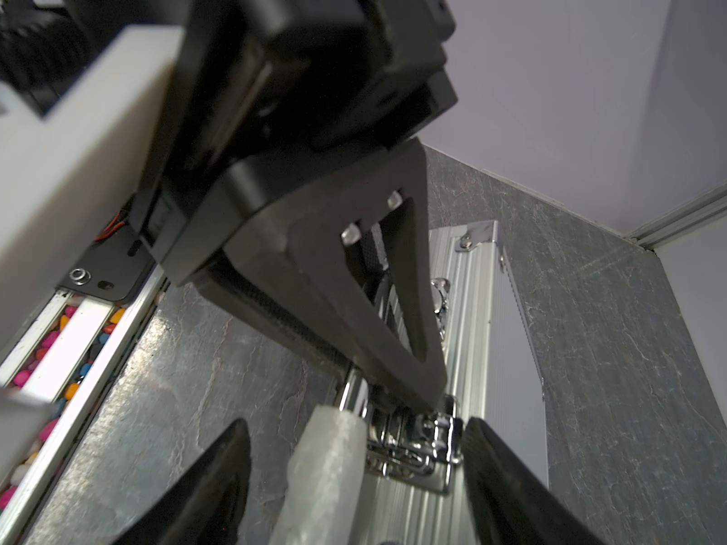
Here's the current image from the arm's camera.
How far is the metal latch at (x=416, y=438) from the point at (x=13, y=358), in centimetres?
27.8
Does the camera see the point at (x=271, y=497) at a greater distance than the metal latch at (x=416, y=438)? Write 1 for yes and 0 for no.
1
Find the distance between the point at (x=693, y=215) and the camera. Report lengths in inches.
21.4
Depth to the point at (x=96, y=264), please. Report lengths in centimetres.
23.8
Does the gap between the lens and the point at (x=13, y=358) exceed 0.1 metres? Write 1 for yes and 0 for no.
1
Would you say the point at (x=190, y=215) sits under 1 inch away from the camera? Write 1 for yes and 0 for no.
0
